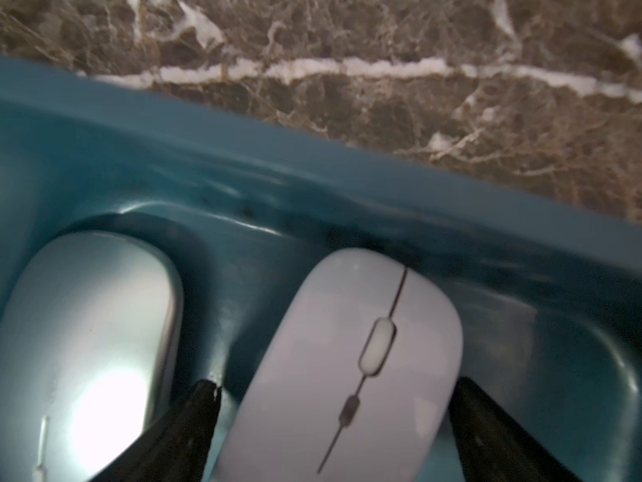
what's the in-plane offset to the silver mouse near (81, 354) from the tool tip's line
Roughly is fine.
3 inches left, 1 inch up
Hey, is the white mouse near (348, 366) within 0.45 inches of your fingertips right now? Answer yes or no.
no
